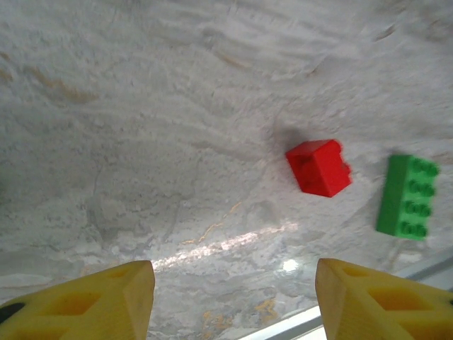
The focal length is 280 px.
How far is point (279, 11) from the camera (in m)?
0.187
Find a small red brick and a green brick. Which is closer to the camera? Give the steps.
Small red brick: at (320, 166), depth ≈ 16.7 cm
Green brick: at (407, 195), depth ≈ 21.1 cm
Depths: 16.7 < 21.1
Closer to the camera: small red brick
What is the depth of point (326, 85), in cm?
20.3
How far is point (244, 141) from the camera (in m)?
0.182
